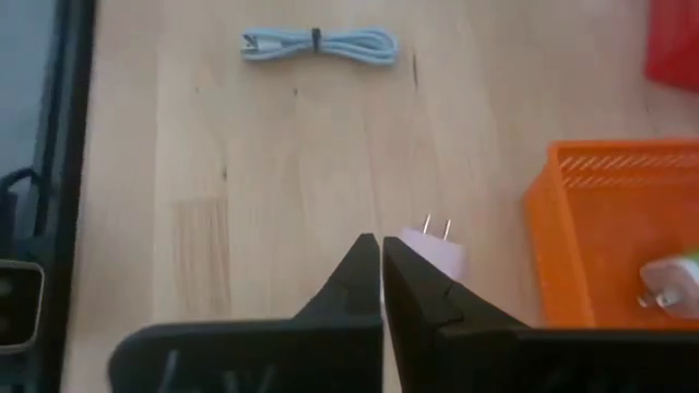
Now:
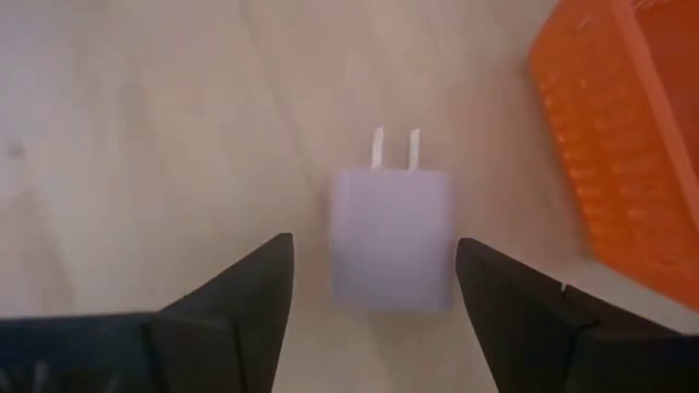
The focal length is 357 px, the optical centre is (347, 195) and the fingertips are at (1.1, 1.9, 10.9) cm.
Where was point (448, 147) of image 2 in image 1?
[467, 236]
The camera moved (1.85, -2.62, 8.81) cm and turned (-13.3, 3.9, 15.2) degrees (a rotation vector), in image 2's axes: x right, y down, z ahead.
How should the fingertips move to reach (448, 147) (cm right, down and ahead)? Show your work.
Match in image 1: (467, 236)
Lens distortion: small
Without the rotation = (467, 236) rotated by (13.3, -3.9, -15.2) degrees = (437, 124)
Parallax in y = 124 - 147 = -23 px
Pixels from centre = 124 - 195 = -71 px
Depth = (focal length × move down - pixels from centre × move ahead) / parallax = (357 × (-2.62) - (-71) × 8.81) / (-23) = (-935.34 - (-625.51)) / (-23) = -309.83 / (-23) = 13.5 cm
Right of the camera = (x - centre x) × depth / focal length = (448 - 347) × 13.5 / 357 = 3.8 cm
Down from the camera = (y - centre y) × depth / focal length = (147 - 195) × 13.5 / 357 = -1.8 cm
Offset = (right, down, depth) - fingertips = (3.8, -1.8, 13.5) - (1.1, 1.9, 10.9) = (2.7, -3.7, 2.6) cm
If I closed now, would that point be between the fingertips? no
